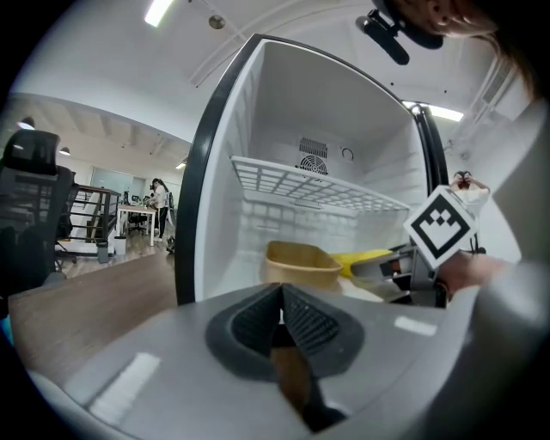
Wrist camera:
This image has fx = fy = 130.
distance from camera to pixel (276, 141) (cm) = 32.7
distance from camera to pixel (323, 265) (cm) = 23.5
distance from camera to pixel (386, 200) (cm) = 20.2
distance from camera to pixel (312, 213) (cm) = 35.3
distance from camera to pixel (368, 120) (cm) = 25.4
